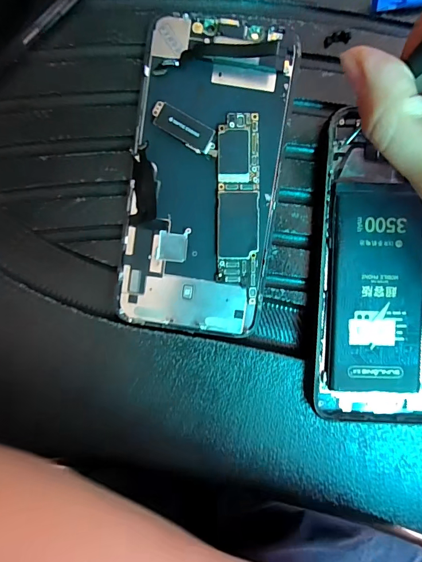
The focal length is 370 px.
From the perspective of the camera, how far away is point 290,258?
0.616 ft

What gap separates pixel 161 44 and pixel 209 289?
119 millimetres

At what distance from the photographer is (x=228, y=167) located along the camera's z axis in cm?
17.8

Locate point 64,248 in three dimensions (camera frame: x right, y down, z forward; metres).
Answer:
(-0.074, -0.017, 0.187)

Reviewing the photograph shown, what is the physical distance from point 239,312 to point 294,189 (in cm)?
6.8

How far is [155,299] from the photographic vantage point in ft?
0.609

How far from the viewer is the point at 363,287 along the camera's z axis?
180 mm

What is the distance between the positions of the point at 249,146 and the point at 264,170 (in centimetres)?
1.3

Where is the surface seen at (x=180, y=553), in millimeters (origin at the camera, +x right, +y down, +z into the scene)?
(-11, 103, 139)

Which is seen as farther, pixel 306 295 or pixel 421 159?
pixel 306 295

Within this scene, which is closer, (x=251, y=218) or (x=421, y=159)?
(x=421, y=159)

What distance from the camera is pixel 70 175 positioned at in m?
0.184

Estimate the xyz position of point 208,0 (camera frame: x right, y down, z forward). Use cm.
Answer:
(-0.1, -13.4, 17.7)

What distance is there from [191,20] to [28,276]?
147 mm

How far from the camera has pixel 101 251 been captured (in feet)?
0.612

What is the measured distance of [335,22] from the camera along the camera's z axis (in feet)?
0.584

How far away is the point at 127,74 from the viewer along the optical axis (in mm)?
180

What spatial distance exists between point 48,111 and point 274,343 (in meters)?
0.161

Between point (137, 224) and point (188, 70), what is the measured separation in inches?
3.02

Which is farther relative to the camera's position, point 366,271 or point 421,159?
point 366,271

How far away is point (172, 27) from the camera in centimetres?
17.6
